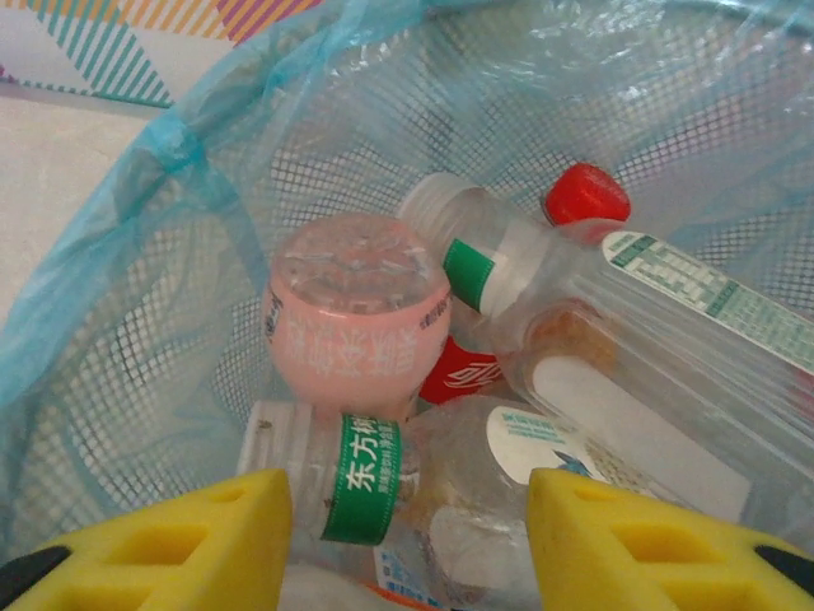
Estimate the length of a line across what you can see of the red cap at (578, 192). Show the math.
Actual size ≈ 2.8 cm
Opposite edges: (546, 195), (623, 189)
Size in pixels = √((623 - 546)² + (195 - 189)²) = 77 px
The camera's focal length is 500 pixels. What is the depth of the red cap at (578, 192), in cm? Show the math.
Distance = focal length × actual size / size in pixels = 500 × 2.8 / 77 = 18.2 cm
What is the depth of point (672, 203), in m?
0.18
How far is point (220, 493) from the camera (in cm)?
8.0
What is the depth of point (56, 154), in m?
0.46
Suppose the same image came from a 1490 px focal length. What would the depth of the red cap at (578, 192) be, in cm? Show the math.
Distance = focal length × actual size / size in pixels = 1490 × 2.8 / 77 = 54.2 cm
